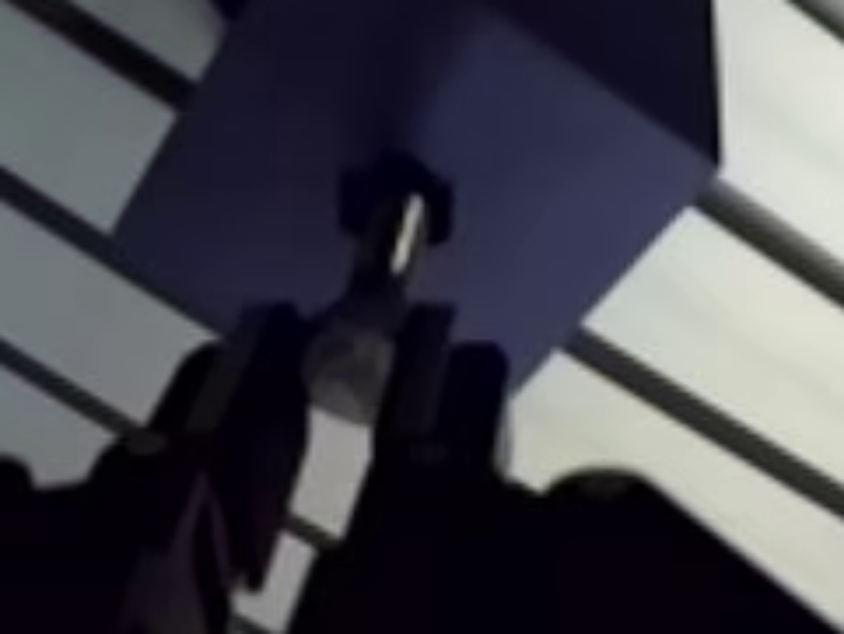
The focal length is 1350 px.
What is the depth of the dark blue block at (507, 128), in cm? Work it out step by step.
Real size: about 7.7 cm
Edges: (229, 32), (696, 194)
Size in the image = sqrt((696 - 229)^2 + (194 - 32)^2) = 494 px
Distance from the camera = focal length * real size / size in the image = 1350 * 7.7 / 494 = 21.0 cm
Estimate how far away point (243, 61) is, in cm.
20.2
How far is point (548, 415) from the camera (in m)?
0.326
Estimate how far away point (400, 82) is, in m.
0.202
